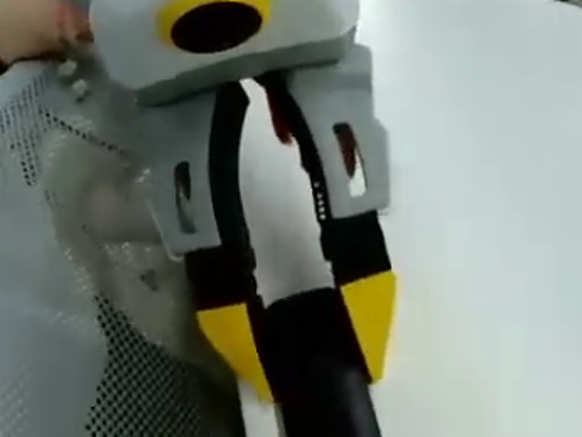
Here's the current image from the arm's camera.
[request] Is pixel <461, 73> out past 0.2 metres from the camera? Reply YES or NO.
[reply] YES.
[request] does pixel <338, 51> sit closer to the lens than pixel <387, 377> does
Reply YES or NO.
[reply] YES.
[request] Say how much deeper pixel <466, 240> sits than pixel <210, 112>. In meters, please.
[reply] 0.06 metres.
